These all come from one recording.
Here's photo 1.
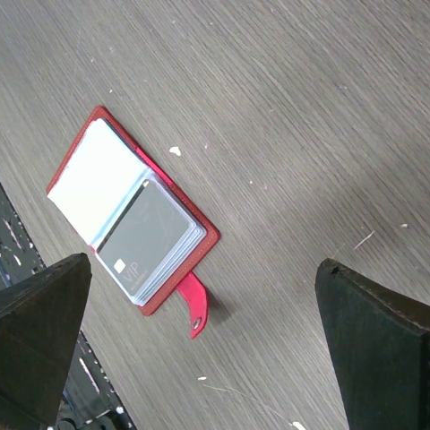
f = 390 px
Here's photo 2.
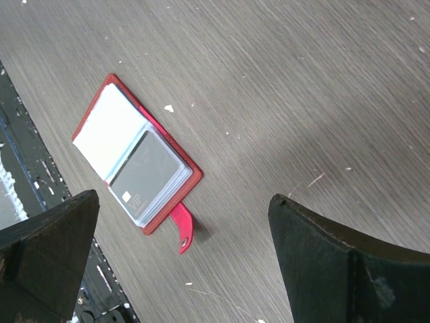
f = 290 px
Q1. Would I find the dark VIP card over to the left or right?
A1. left

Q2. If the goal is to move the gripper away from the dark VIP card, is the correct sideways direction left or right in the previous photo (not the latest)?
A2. right

